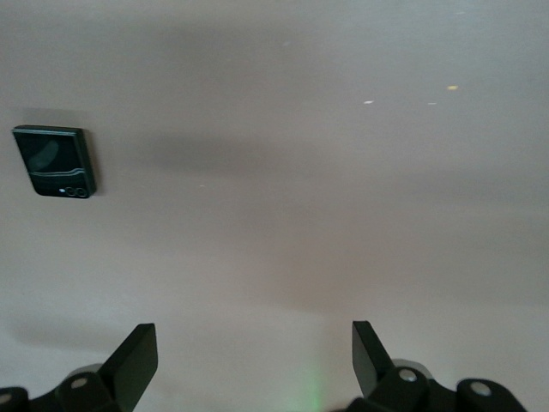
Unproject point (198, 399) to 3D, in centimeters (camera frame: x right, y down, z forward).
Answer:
(-14.6, 36.1, 61.8)

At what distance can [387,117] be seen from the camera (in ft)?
1.11

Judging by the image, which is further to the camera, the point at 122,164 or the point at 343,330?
the point at 343,330

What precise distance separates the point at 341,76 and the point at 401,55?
0.06 m

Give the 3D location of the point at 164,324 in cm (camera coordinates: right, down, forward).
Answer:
(-17.7, 18.5, 52.0)

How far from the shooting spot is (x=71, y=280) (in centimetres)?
48.6

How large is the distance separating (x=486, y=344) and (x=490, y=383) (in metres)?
0.49

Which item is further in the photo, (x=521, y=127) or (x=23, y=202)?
(x=23, y=202)

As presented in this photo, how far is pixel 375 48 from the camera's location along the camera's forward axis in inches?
12.15

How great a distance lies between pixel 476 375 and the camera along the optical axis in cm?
52.7

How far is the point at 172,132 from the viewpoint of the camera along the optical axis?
363 millimetres

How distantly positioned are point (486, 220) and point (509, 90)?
5.81 inches

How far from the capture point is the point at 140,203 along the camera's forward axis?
0.41 m

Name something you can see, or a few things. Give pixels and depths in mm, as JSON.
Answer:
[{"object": "phone", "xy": [56, 160], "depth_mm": 373}]

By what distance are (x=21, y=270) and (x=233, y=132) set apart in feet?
1.29

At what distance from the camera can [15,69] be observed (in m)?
0.34

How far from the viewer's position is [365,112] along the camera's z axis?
0.34 m

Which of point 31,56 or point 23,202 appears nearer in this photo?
point 31,56
